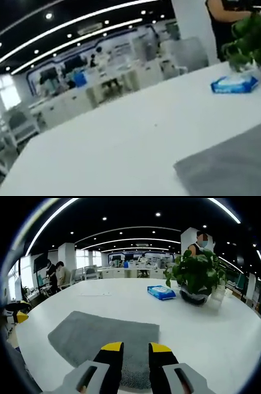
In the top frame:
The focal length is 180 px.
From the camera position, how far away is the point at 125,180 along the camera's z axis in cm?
34.9

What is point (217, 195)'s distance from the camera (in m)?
0.210

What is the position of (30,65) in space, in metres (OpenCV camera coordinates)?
(-3.340, -1.143, 5.284)

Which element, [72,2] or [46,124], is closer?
[46,124]

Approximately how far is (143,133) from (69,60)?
214.46 inches

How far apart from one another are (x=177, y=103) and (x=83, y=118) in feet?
1.768

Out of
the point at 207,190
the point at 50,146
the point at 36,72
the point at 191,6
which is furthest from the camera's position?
the point at 36,72

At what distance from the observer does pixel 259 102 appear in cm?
44.9

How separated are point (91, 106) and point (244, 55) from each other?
2.304 meters

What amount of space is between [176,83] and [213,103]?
1.522ft

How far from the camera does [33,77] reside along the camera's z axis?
5.247 metres

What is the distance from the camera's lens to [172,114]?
0.592 m

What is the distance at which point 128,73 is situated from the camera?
3.079 metres

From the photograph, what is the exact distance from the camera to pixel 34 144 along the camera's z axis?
901 millimetres

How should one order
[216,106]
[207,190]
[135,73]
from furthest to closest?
[135,73], [216,106], [207,190]

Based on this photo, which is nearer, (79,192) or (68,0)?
(79,192)

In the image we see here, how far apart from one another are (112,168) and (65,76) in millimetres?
5400

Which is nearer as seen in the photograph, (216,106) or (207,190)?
(207,190)

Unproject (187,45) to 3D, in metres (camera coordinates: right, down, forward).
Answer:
(0.795, -0.797, 2.521)

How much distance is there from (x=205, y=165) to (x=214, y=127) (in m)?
0.159

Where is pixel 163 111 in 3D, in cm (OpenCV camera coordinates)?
(11.9, 4.8, 64.9)

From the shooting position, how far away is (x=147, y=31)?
5.676 m

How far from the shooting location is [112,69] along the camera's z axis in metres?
3.374
